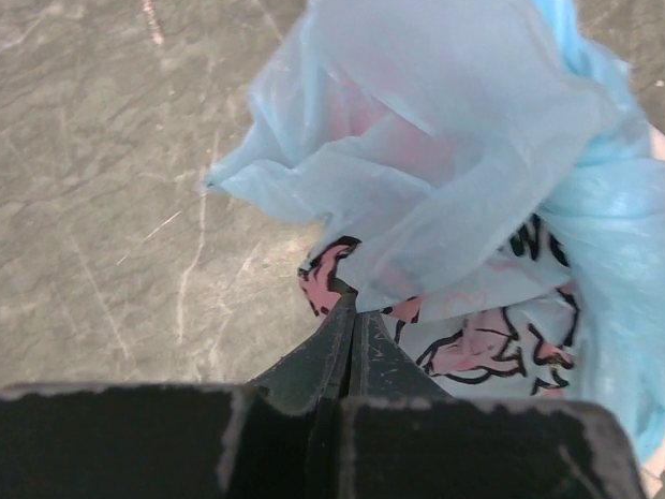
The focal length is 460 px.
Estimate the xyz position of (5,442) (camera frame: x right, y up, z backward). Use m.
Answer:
(-0.022, -0.013, -0.034)

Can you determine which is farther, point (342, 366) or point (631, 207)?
point (631, 207)

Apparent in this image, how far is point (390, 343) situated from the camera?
0.332 feet

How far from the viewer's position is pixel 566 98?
156 mm

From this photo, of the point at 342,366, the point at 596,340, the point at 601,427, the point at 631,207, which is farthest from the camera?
the point at 596,340

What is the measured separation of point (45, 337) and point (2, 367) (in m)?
0.03

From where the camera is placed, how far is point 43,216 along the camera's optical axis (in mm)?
300

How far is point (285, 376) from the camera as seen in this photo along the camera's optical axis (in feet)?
0.28

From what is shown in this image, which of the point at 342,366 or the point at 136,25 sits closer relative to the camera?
the point at 342,366

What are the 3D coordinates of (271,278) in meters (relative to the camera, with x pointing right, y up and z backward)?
(-0.037, -0.018, -0.297)

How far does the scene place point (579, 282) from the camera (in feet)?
0.63

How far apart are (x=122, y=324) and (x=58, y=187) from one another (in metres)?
0.09

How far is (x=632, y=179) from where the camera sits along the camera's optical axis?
0.17 meters

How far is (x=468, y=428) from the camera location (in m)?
0.03

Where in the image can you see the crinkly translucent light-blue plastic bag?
(484, 153)

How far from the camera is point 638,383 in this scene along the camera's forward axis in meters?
0.19

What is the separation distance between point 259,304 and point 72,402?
26.5 cm

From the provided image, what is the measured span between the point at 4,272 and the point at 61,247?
0.04m
